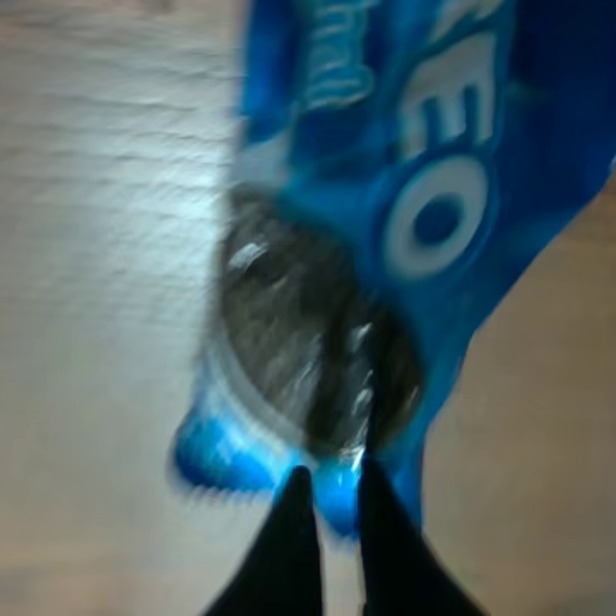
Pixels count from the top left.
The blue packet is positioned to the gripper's right.
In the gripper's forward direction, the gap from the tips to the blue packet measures 2.4 cm.
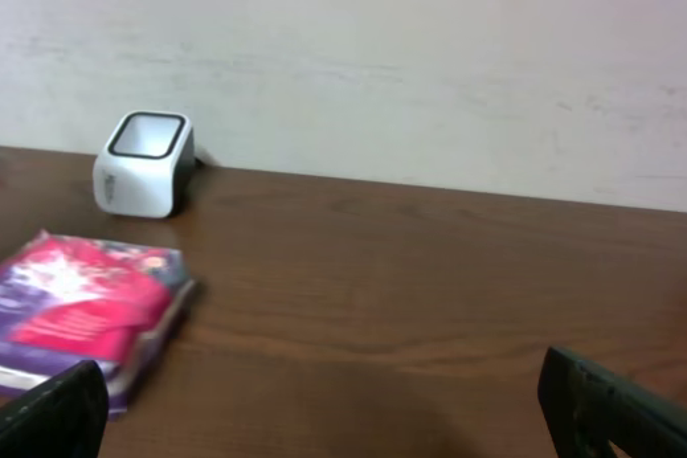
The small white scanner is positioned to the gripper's left.
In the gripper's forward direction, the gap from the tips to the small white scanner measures 38.0 cm.
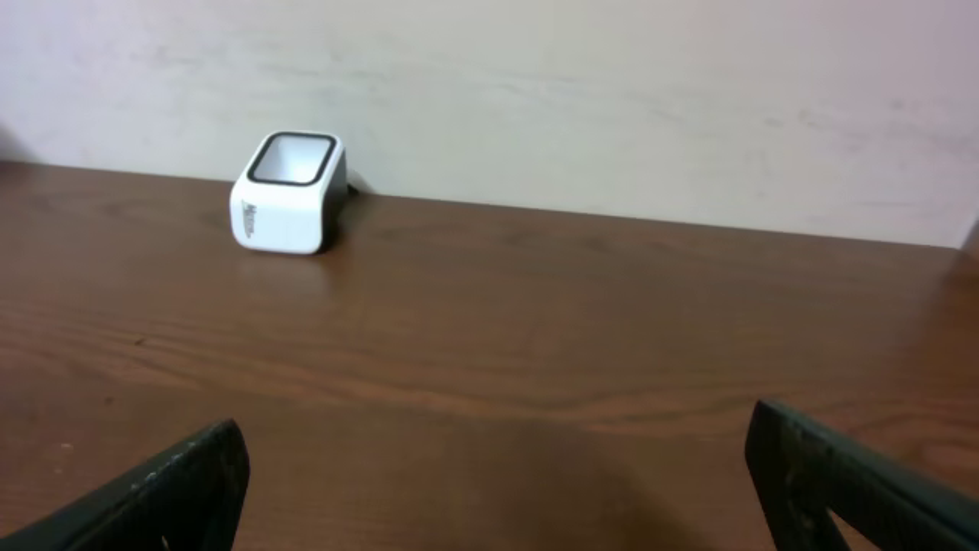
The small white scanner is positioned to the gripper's left.
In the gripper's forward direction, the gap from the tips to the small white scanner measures 38.1 cm.
